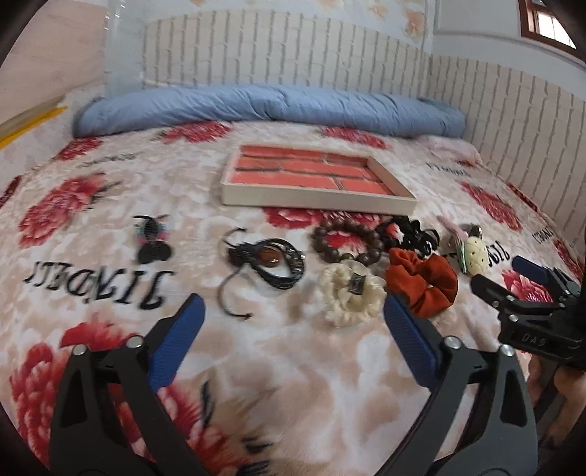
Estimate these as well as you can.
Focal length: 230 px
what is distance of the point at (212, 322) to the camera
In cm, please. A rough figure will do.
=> Around 19 cm
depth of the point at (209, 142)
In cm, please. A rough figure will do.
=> Around 58 cm
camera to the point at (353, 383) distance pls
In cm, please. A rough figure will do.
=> Around 15 cm
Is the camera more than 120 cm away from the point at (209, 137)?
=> No
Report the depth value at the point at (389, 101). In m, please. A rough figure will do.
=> Around 0.91 m
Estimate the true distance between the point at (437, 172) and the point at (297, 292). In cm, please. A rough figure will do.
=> Around 68 cm
